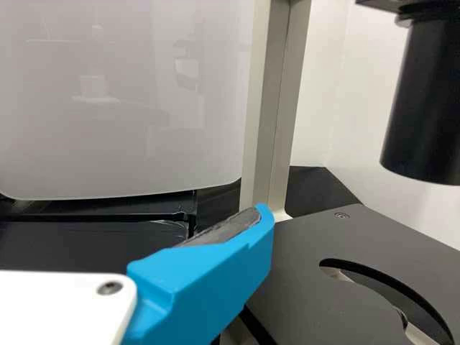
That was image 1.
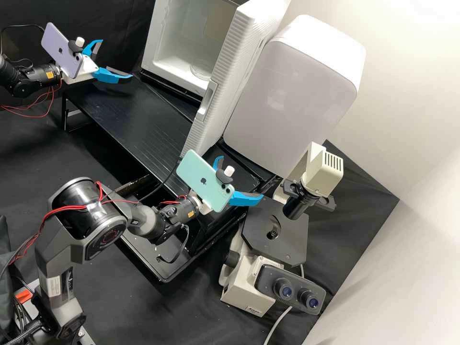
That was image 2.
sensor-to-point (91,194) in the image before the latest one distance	35.7 cm
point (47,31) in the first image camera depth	28.0 cm
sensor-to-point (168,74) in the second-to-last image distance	30.8 cm
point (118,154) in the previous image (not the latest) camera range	34.1 cm
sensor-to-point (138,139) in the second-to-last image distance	33.6 cm
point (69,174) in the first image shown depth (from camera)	34.2 cm
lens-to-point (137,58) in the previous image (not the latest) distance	29.7 cm
